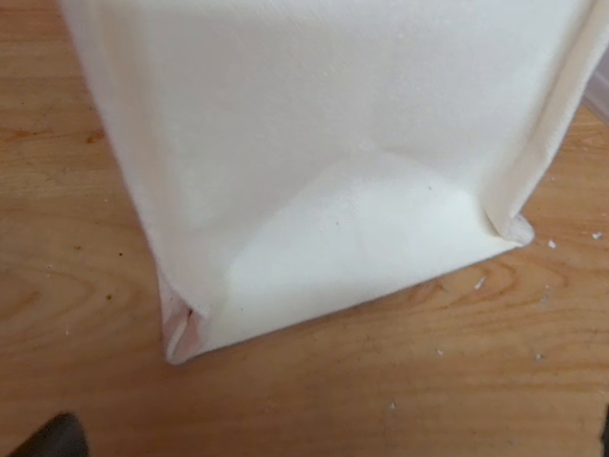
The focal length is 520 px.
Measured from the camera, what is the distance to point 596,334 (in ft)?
0.59

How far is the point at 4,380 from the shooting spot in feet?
0.59

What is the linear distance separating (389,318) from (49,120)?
164mm

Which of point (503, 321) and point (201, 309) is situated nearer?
point (201, 309)

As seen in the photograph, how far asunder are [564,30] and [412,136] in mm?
44

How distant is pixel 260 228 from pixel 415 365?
7.0cm

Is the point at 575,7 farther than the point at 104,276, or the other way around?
the point at 104,276

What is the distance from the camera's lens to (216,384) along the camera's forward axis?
177 millimetres

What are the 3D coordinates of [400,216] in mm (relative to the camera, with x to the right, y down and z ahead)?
(31, -5, 167)

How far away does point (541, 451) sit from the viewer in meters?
0.16

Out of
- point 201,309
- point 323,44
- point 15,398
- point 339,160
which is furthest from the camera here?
point 15,398

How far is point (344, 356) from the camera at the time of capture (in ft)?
0.59

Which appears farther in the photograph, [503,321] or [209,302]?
[503,321]

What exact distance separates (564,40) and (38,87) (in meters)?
0.22

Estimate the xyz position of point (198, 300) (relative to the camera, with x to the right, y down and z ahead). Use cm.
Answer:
(-2.8, 1.7, 15.2)

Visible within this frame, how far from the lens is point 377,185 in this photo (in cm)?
15.1

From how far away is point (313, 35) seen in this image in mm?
96

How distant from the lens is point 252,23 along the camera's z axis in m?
0.09

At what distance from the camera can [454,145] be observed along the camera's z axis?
0.474 feet

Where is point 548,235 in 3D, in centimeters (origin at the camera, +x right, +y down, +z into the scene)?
(9.3, 0.2, 19.6)

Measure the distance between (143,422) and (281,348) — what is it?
0.149 ft

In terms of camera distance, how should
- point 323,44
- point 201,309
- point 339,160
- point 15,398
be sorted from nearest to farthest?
point 323,44, point 339,160, point 201,309, point 15,398

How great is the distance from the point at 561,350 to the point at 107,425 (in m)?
0.14
